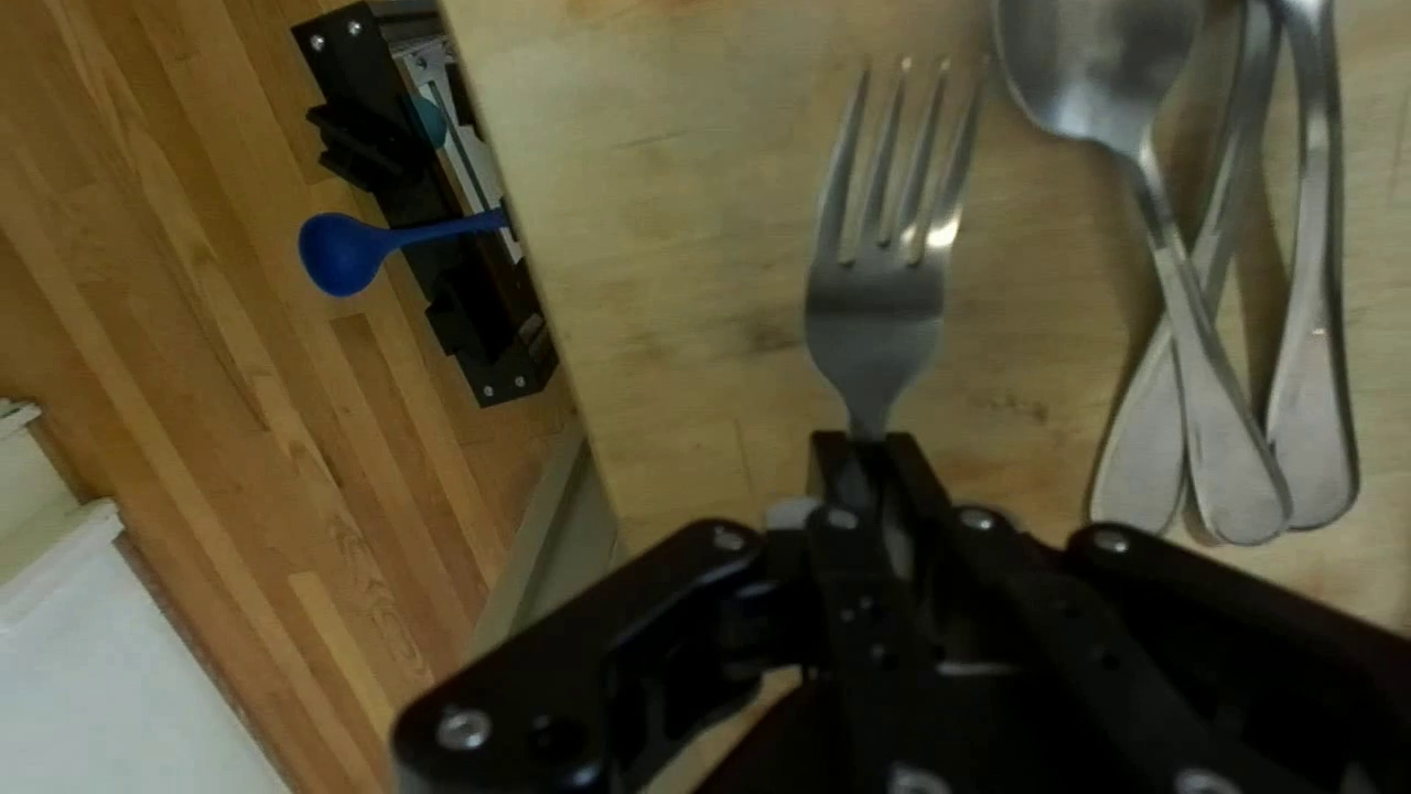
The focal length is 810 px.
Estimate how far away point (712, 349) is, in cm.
19.3
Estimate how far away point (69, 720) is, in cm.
126.6
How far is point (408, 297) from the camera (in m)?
1.15
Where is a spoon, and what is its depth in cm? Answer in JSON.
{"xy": [1102, 65], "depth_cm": 15.2}
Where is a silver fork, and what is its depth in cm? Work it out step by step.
Position in the image: (876, 321)
Opposite edges: (818, 231), (950, 255)
Size in the image = √((950 − 818)² + (255 − 231)²) = 134 px
Real size ≈ 2.7 cm
Depth = focal length × real size ÷ size in the image = 810 × 2.7 ÷ 134 = 16.3 cm
